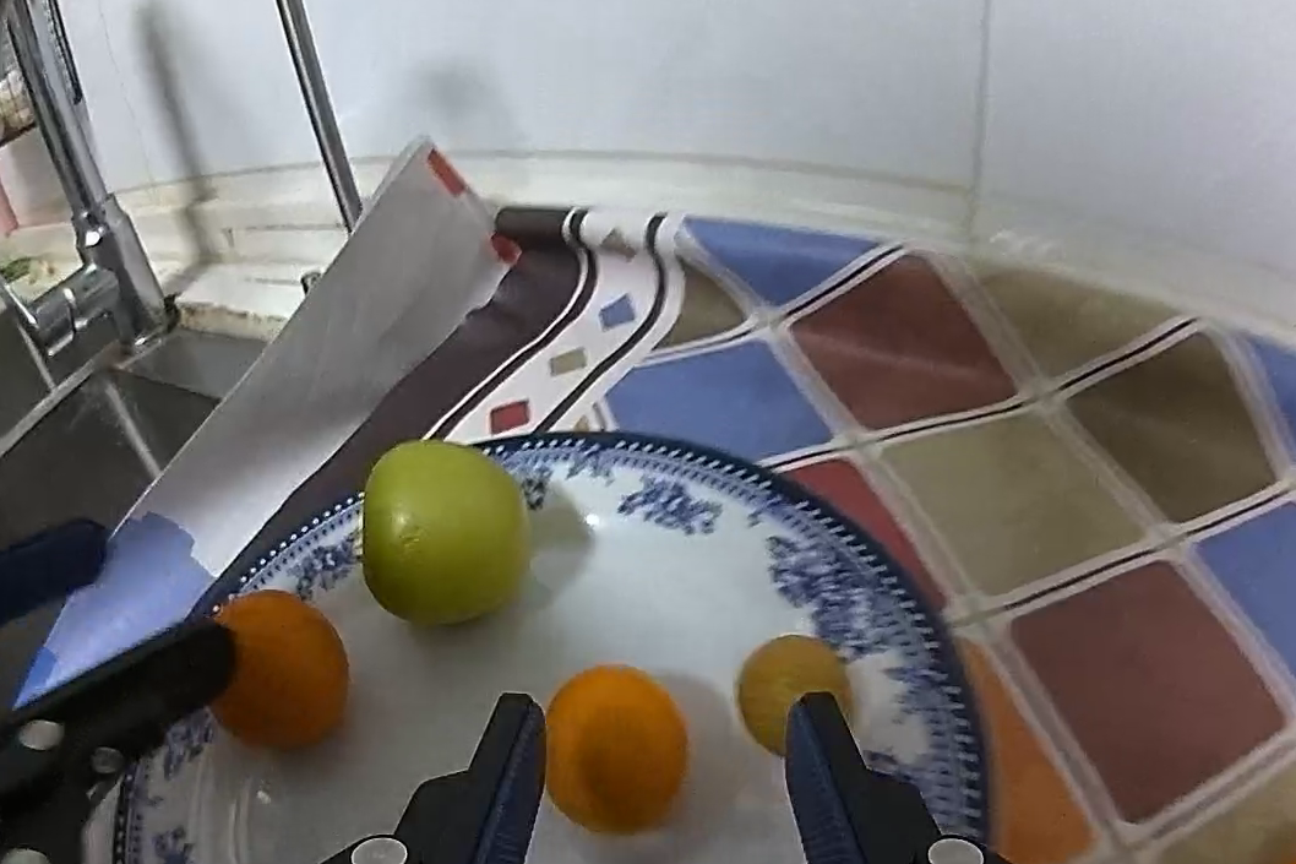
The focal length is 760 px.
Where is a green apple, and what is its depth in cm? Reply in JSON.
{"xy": [446, 532], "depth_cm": 17.9}
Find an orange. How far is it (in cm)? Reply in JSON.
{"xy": [616, 737], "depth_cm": 14.7}
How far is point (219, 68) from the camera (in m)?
0.357
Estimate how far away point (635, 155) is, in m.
0.301
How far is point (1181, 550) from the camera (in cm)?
19.7
